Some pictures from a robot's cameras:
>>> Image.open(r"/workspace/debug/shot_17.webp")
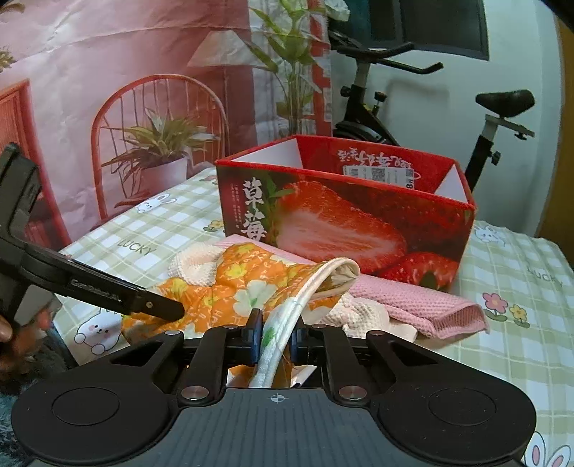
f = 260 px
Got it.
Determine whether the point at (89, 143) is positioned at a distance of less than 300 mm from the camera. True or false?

False.

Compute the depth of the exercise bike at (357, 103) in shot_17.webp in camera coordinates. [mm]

1003

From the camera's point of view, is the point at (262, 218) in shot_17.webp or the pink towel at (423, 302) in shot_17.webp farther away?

point at (262, 218) in shot_17.webp

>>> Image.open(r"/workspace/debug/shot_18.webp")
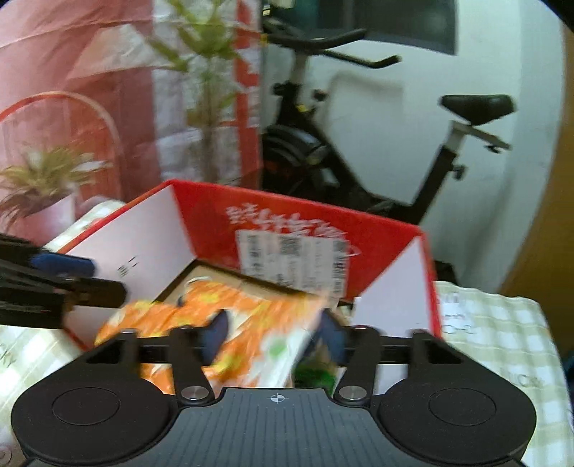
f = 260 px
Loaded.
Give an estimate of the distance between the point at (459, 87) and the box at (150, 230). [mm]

1106

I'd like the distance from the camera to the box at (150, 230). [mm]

293

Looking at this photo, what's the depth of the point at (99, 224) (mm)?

228

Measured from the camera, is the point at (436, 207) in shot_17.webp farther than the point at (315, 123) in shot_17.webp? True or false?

False.

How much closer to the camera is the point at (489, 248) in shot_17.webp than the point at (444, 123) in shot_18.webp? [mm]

446

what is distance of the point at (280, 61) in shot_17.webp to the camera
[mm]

753

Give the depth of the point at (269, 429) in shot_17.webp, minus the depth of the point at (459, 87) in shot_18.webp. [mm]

-640

